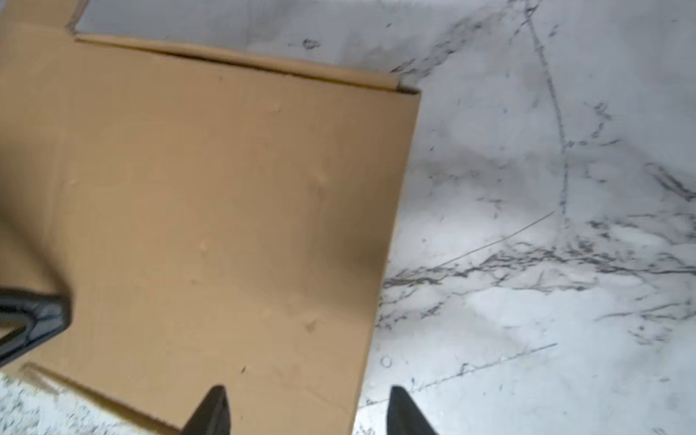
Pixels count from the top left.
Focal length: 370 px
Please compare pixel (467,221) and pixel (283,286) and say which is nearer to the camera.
Pixel (283,286)
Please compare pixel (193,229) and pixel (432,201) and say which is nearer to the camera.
Pixel (193,229)
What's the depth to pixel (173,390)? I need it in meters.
0.153 m
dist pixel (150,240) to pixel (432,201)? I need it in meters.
0.130 m
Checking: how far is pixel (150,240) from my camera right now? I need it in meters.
0.152 m
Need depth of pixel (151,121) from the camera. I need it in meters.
0.149 m
